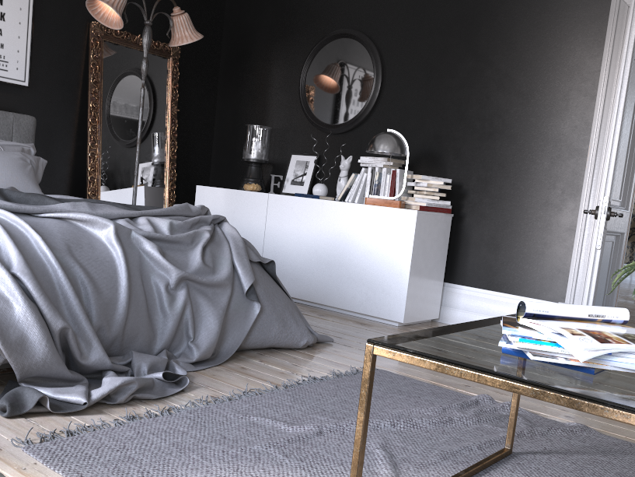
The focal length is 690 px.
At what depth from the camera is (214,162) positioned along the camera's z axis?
7.32m

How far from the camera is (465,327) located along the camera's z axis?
209cm

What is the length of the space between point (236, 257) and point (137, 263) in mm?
625

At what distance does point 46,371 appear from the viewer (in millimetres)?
2696

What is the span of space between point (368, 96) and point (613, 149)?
262cm

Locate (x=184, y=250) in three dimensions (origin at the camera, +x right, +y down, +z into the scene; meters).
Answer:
(-0.71, 0.07, 3.66)

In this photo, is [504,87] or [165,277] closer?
[165,277]

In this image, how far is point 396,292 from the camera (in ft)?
16.9

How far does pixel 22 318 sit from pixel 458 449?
1781 mm

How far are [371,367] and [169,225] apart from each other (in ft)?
7.26

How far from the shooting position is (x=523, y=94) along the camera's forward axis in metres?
5.27

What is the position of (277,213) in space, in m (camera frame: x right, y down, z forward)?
(-0.34, -0.21, 5.88)

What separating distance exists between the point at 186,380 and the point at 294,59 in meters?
4.32

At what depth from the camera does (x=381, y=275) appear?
523 centimetres

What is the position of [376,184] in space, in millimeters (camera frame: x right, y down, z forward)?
(476, -437, 5604)

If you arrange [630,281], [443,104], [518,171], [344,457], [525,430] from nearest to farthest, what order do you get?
[344,457], [525,430], [518,171], [443,104], [630,281]

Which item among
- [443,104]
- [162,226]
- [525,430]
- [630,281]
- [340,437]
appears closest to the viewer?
[340,437]

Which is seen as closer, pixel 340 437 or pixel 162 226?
pixel 340 437

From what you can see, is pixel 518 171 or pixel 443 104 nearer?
pixel 518 171

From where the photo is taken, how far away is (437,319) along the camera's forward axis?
561 centimetres

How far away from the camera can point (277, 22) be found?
6801 mm

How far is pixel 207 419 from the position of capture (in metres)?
2.65

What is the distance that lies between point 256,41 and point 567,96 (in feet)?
10.6
